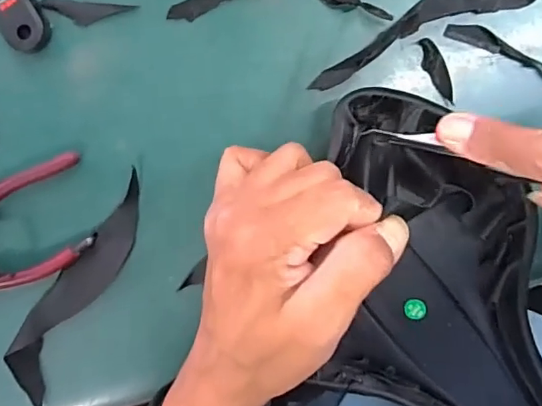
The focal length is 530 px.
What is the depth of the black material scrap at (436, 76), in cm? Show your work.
Opposite edges: (420, 39), (453, 104)
True span: about 4.0 cm
Span in the image = sqrt((453 - 420)^2 + (104 - 39)^2) = 73 px
Depth = focal length * true span / span in the image = 530 * 4.0 / 73 = 29.0 cm
